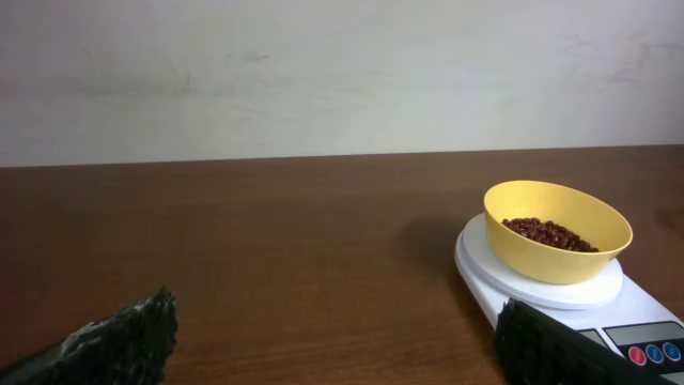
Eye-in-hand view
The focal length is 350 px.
The remaining forward travel before the fingers are even with the pale-yellow bowl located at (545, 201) is 252 mm.
Measured at the fingertips, my distance to the white scale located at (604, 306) is 310 mm.
